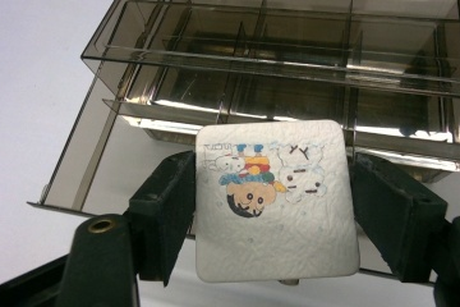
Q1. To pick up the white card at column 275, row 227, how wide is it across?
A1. 0.051 m.

